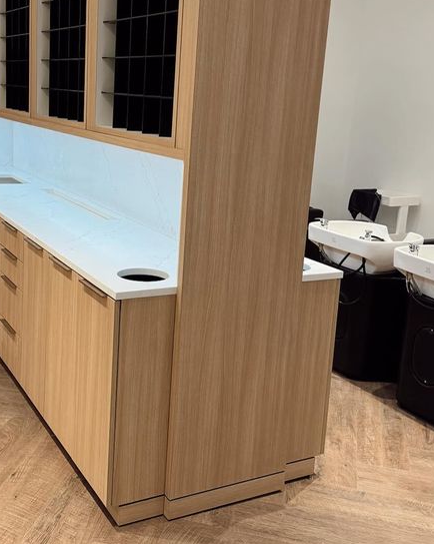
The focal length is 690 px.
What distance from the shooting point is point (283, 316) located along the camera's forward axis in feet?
9.54

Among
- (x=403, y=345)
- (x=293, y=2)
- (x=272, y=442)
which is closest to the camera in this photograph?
(x=293, y=2)

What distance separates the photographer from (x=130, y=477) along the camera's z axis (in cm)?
278

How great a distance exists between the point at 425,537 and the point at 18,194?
10.4 ft

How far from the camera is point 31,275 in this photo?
3.45 meters

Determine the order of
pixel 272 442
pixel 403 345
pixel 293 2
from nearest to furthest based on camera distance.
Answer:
pixel 293 2, pixel 272 442, pixel 403 345

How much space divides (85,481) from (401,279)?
228cm

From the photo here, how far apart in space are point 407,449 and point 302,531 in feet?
3.28

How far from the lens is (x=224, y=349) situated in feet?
9.17

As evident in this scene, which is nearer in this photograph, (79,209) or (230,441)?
(230,441)

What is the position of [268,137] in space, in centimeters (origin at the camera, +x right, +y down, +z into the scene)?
(19, -51, 263)

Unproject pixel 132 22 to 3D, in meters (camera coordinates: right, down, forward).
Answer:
(-0.38, -1.12, 3.04)

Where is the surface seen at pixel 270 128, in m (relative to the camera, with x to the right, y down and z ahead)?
(0.20, -0.54, 2.63)

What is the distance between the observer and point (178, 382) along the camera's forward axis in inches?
107

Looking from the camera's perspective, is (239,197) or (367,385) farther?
(367,385)

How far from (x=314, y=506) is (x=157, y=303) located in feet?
3.98

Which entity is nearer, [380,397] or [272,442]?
[272,442]

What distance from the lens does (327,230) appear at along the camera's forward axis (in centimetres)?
443

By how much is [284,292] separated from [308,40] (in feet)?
3.27

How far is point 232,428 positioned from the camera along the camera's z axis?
2.93 meters

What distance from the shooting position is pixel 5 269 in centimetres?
388

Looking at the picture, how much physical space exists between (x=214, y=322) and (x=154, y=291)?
289 mm

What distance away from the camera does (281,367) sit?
2.99 m
